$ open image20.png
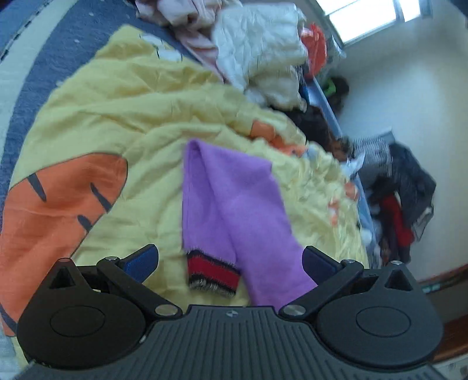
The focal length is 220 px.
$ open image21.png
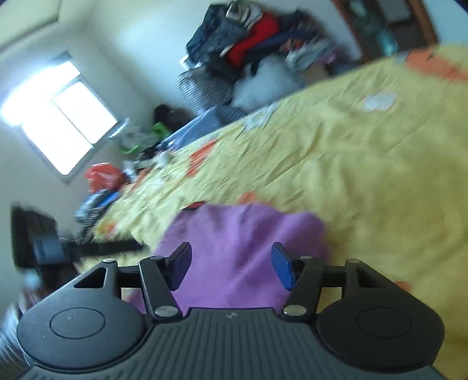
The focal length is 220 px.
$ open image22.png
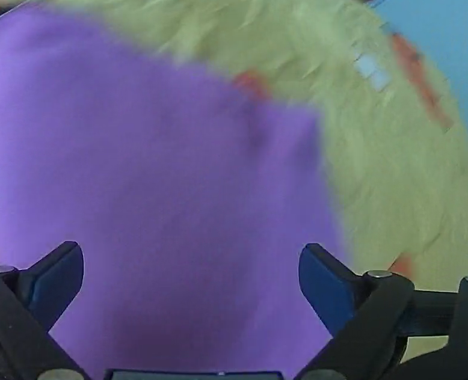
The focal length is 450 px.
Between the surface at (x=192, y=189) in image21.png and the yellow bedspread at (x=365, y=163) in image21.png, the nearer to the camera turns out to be the yellow bedspread at (x=365, y=163) in image21.png.
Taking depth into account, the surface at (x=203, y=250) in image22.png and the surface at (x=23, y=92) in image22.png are 140 mm apart.
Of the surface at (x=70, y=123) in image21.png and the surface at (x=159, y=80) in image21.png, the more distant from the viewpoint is the surface at (x=159, y=80) in image21.png.
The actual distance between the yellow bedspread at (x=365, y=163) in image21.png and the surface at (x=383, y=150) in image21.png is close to 28 mm.
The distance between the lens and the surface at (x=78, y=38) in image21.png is 1980 mm.
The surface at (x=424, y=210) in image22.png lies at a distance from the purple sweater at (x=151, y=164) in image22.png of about 335 mm.
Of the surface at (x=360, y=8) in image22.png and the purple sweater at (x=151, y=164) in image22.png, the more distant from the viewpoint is the surface at (x=360, y=8) in image22.png.
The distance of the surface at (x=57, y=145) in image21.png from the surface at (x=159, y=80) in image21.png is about 1558 mm.
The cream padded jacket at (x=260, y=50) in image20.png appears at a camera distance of 355 mm.
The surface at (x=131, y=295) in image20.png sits 65 mm from the camera.
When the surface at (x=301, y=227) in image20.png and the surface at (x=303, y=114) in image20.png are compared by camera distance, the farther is the surface at (x=303, y=114) in image20.png.
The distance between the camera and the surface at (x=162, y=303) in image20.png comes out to 63 mm.
